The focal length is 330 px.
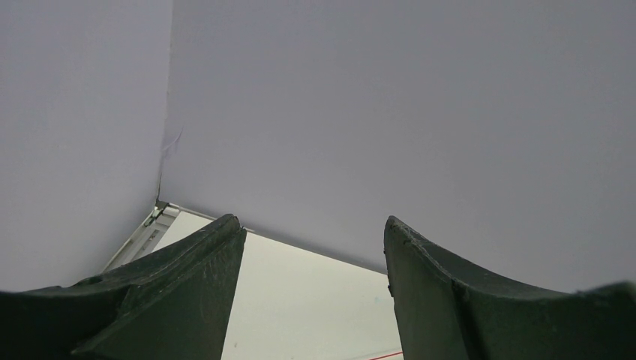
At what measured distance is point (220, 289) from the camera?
118mm

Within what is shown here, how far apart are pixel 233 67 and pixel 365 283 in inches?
19.47

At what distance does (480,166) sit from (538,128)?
0.342ft

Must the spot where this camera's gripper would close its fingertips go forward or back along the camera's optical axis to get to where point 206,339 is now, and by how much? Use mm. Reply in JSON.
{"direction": "back", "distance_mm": 45}

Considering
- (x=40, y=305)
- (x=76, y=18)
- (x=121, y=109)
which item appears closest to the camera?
(x=40, y=305)

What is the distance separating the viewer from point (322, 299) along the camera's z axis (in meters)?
0.62

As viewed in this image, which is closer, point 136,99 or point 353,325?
point 136,99

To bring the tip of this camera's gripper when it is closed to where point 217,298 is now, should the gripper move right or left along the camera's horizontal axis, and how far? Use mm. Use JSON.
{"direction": "left", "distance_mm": 32}

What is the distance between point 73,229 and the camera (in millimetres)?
429

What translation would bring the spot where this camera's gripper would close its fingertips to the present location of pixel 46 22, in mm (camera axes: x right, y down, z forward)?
(-237, -158, 132)

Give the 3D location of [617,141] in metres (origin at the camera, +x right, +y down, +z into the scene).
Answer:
(0.471, -0.068, 0.514)

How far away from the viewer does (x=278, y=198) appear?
0.66 metres

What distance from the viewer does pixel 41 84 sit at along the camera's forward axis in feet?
0.98

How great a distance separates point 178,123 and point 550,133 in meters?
0.64

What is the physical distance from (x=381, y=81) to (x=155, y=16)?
13.27 inches

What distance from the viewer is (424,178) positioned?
596mm

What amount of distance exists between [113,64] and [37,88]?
0.371 ft

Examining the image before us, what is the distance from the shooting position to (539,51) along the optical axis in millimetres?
457

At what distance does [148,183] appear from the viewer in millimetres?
628

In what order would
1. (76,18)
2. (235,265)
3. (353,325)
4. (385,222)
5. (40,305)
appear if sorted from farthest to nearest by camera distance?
(385,222)
(353,325)
(76,18)
(235,265)
(40,305)

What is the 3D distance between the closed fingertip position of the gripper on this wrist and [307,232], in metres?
0.56

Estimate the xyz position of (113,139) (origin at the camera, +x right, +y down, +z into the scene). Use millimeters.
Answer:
(-292, -63, 451)

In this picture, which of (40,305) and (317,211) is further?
(317,211)

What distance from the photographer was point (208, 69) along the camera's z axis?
0.53 metres

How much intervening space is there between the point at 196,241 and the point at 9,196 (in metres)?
0.33

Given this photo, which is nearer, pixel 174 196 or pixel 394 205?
pixel 394 205

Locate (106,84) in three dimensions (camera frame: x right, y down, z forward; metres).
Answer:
(-0.263, -0.122, 0.393)
